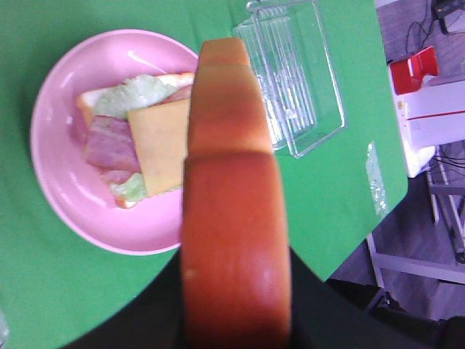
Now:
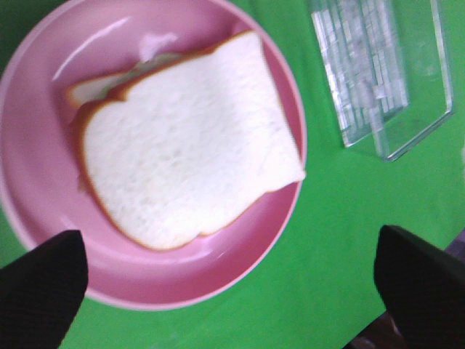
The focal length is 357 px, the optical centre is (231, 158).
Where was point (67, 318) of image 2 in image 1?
on the gripper
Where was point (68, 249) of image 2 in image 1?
on the gripper
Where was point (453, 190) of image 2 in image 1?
[360, 195]
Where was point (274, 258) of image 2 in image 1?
hidden
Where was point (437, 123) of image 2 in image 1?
[333, 133]
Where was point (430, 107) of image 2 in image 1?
[331, 125]
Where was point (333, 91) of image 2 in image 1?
hidden
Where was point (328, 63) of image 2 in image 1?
hidden
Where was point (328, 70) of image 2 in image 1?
hidden
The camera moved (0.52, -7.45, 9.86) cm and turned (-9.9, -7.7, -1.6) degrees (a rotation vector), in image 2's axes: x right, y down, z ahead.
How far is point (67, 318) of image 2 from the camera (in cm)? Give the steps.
Match in image 1: it moves with the camera, so can't triangulate
Estimated depth ≈ 10.7 cm
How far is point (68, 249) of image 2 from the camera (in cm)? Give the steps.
Match in image 1: it moves with the camera, so can't triangulate
Estimated depth ≈ 10.7 cm
